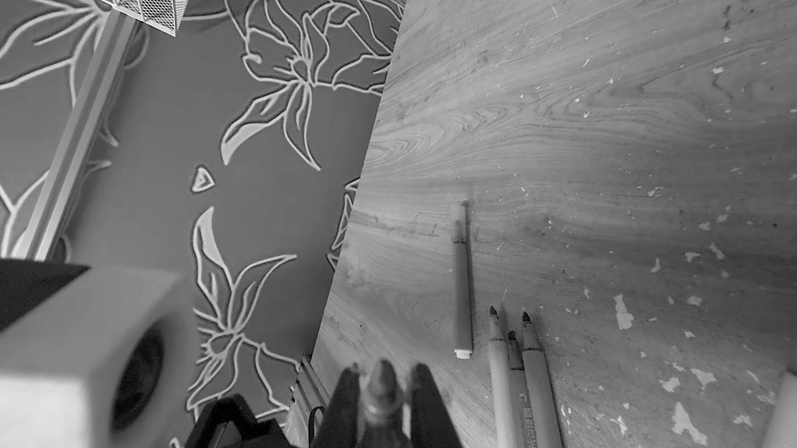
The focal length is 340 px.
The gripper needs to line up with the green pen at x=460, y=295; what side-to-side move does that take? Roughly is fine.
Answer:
right: 7 cm
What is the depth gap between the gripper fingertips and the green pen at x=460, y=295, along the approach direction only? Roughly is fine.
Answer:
18 cm
